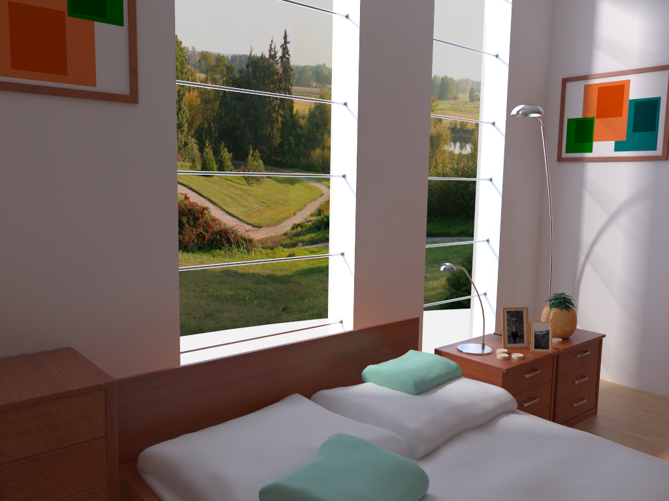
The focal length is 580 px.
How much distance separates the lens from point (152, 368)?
2.14m

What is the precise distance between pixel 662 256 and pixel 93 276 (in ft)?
9.71

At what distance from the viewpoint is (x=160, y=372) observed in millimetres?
1887

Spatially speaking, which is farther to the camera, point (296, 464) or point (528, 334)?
point (528, 334)

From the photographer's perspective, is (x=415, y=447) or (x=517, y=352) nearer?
(x=415, y=447)

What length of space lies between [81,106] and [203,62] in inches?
105

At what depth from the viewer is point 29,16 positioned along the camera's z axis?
5.76 feet

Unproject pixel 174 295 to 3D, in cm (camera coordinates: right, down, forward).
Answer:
(-60, 17, 216)

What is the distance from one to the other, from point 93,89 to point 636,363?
3.20 meters

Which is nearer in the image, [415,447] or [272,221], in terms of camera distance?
[415,447]

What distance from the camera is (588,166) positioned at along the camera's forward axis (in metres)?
3.54

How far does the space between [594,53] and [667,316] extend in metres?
1.59

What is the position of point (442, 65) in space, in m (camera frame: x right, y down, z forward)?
(0.99, -1.69, 5.28)

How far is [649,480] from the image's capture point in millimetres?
1737

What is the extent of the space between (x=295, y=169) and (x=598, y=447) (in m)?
3.43

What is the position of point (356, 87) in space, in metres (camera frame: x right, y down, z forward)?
(0.10, -0.75, 2.66)

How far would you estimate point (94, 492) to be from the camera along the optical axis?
163cm

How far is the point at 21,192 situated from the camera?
1794 millimetres

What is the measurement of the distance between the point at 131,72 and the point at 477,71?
4.11 metres

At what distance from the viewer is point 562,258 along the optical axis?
3704mm

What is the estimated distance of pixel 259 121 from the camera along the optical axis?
183 inches

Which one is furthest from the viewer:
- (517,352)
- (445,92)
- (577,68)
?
(445,92)

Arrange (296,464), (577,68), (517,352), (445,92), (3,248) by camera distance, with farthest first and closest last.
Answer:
(445,92), (577,68), (517,352), (3,248), (296,464)
